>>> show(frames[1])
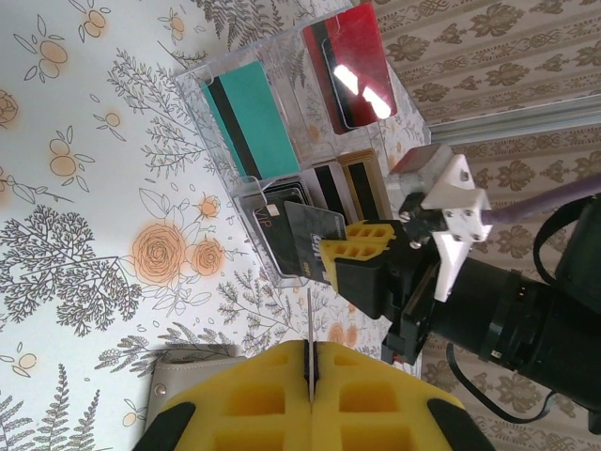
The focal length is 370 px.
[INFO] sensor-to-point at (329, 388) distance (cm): 6.8
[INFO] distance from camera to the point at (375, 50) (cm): 28.1
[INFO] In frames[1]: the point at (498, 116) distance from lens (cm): 78.1
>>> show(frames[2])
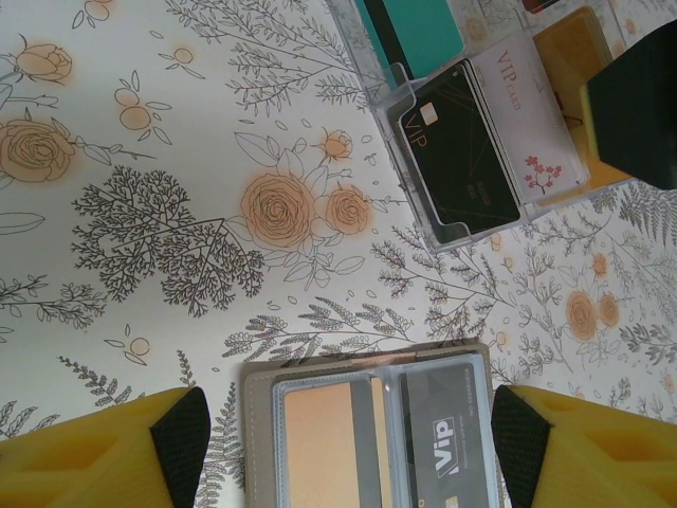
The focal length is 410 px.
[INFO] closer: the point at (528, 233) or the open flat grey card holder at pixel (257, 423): open flat grey card holder at pixel (257, 423)
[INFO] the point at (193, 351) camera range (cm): 18.2
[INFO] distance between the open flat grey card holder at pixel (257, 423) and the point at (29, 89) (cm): 17.2
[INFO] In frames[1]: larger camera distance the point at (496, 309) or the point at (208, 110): point at (208, 110)
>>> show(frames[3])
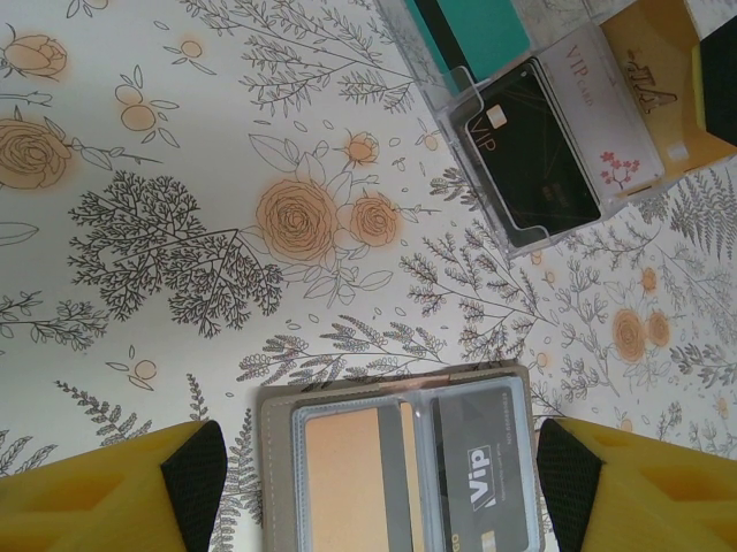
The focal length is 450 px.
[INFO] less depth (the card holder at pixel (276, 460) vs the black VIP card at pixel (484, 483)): card holder
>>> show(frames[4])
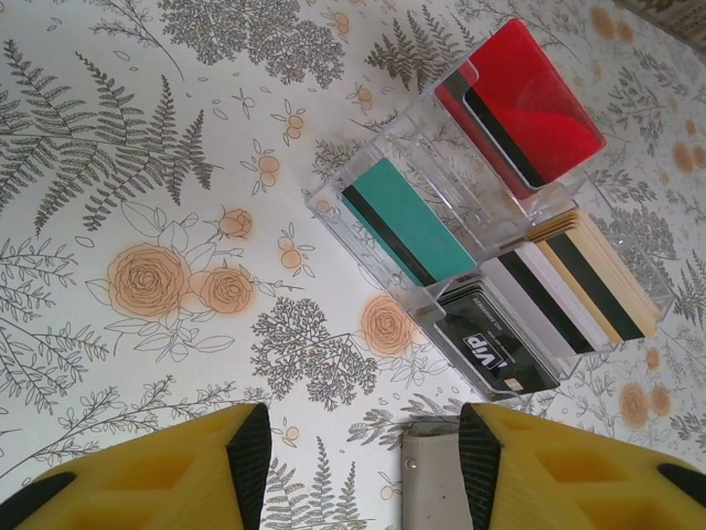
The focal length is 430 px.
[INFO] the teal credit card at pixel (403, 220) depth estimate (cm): 26.5
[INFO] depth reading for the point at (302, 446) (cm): 24.8
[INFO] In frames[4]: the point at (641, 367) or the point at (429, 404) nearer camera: point at (429, 404)
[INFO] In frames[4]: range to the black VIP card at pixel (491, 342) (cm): 27.5
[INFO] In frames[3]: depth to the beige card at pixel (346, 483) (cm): 19.2
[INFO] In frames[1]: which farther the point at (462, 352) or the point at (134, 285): point at (462, 352)
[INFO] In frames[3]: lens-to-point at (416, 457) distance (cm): 21.1
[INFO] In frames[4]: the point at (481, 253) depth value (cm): 27.9
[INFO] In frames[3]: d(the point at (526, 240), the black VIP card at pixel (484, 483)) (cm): 13.7
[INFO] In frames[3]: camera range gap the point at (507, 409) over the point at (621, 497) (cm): 18.1
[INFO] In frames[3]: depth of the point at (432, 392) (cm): 22.2
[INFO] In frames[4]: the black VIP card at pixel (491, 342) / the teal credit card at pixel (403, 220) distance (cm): 9.7
